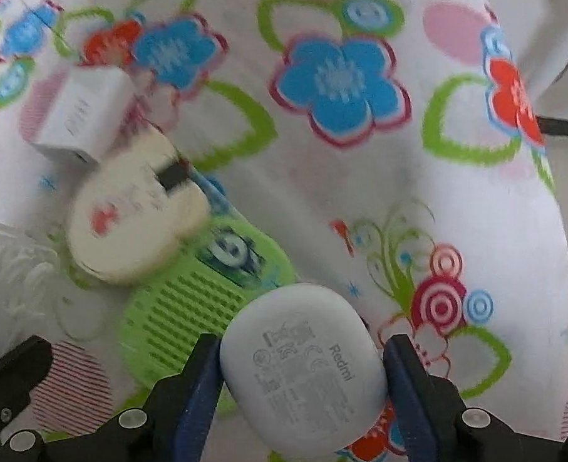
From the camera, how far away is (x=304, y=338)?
4.08 inches

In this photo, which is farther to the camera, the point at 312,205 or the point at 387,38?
the point at 387,38

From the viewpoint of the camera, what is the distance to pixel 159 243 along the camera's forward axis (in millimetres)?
174

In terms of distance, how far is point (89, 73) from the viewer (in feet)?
0.656

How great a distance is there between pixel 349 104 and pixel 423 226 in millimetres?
80

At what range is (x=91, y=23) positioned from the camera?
0.820 ft

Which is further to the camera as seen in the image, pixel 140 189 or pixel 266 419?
pixel 140 189

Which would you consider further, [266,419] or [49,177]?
[49,177]

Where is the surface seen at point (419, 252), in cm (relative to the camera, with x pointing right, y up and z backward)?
(6.6, -1.0, -18.0)

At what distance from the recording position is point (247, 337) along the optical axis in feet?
0.349

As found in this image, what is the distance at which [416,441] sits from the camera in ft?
0.252

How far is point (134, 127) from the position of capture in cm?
21.4

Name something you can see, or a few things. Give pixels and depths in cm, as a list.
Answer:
- white earbud case (304, 373): 10.1 cm

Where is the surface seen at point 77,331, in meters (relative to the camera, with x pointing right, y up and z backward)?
(-0.111, -0.052, -0.181)

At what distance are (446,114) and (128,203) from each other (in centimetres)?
18.1

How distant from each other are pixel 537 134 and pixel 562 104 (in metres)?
0.924

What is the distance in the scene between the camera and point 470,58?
214 millimetres

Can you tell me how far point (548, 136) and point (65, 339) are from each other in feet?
4.226
